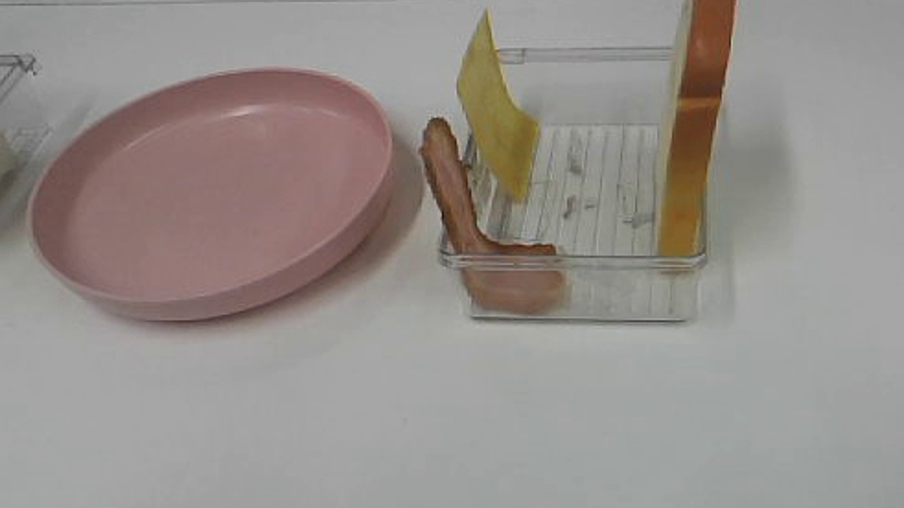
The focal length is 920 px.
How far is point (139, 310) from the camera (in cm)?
47.7
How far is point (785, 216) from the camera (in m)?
0.525
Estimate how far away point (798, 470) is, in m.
0.413
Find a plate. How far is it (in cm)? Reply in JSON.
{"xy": [225, 186], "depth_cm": 56.2}
